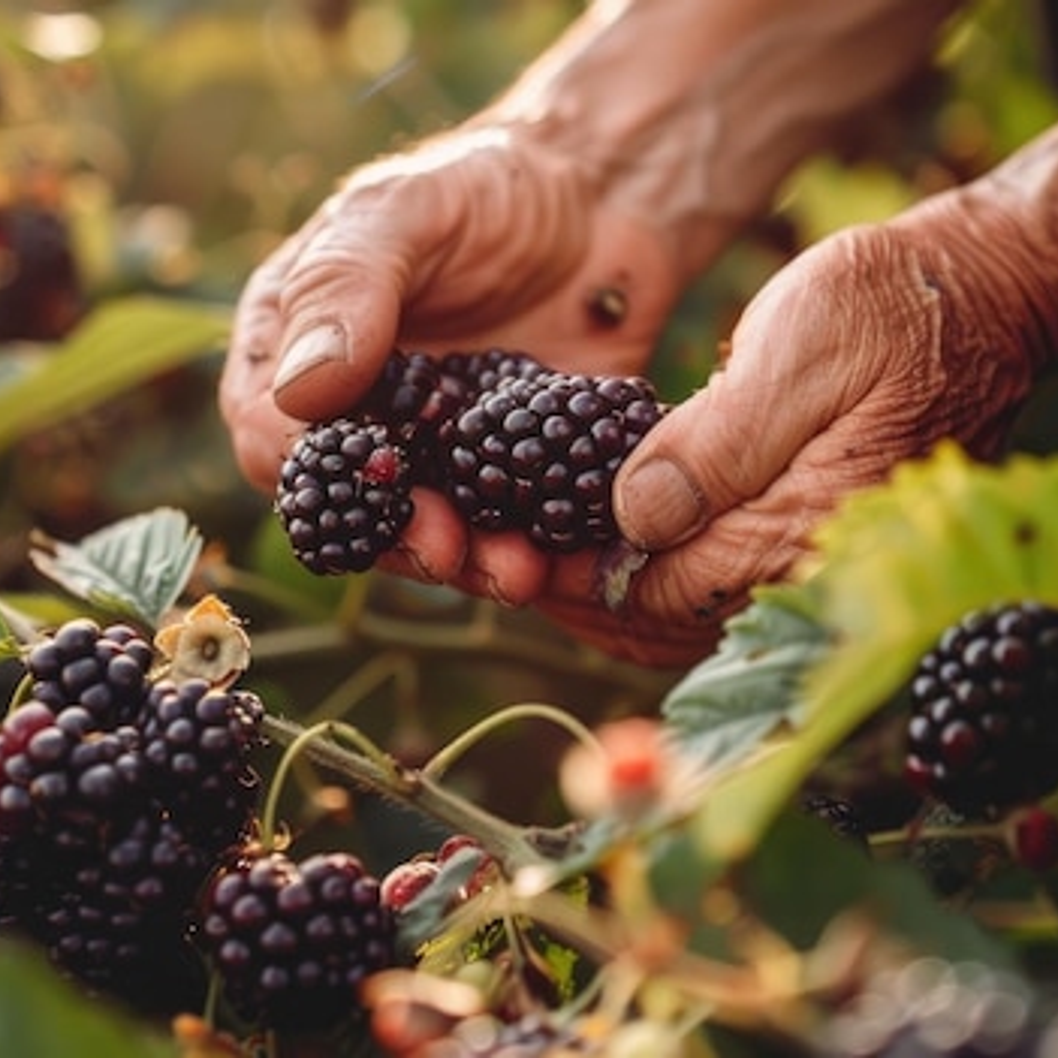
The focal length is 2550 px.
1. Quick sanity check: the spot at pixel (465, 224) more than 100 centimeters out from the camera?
No
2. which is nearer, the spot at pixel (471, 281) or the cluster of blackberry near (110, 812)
The cluster of blackberry near (110, 812) is closest.
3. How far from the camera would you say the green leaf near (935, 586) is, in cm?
It's 30.9 centimeters away.
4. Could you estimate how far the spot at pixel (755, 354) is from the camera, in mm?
Roughly 426 millimeters from the viewpoint.
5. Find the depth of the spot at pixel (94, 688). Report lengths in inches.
About 14.1 inches from the camera.
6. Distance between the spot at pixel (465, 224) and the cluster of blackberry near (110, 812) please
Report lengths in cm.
I get 18.0 centimeters.
